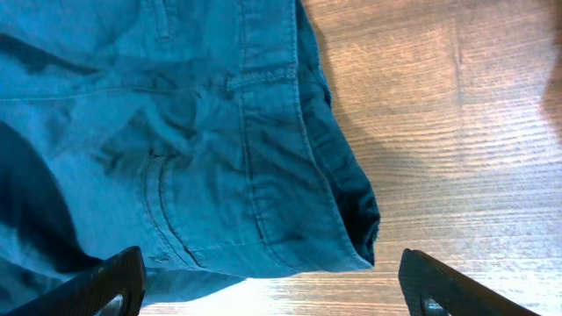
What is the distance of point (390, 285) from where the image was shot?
20.9 cm

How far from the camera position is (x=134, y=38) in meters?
0.229

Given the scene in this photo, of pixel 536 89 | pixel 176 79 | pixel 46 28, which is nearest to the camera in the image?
pixel 536 89

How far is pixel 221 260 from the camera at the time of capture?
7.51 inches

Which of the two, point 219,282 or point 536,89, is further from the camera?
point 219,282

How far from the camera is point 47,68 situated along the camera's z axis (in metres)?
0.250

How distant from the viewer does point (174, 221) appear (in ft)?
0.648

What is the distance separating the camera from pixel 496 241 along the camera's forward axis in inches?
7.46

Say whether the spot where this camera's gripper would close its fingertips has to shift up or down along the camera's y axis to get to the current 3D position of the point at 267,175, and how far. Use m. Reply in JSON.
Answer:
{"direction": "up", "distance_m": 0.023}

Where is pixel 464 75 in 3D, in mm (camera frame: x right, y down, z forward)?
(121, -53, 182)

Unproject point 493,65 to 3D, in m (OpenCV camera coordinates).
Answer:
(0.136, -0.058, 0.178)

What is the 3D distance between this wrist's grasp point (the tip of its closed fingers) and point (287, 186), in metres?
0.086

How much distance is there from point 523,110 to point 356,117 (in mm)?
102

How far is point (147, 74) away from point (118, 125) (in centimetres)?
5.0

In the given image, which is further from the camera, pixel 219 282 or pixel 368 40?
pixel 219 282

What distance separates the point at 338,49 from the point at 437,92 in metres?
0.072

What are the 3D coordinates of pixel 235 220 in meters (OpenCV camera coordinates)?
(-0.027, 0.040, 0.182)

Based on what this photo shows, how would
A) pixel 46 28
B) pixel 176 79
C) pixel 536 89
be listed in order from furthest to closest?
pixel 46 28 → pixel 176 79 → pixel 536 89

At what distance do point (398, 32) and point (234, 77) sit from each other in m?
0.115

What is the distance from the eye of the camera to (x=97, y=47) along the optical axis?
0.781ft

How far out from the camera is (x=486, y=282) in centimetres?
19.4

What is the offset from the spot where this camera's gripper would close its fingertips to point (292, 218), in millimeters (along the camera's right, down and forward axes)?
(9, 2, 79)

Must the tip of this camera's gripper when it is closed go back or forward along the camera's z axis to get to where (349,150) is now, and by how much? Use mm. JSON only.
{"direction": "forward", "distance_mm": 96}

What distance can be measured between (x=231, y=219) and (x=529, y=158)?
0.637 feet

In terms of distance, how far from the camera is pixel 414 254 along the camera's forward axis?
87mm

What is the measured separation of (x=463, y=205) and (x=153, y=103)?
0.241 meters
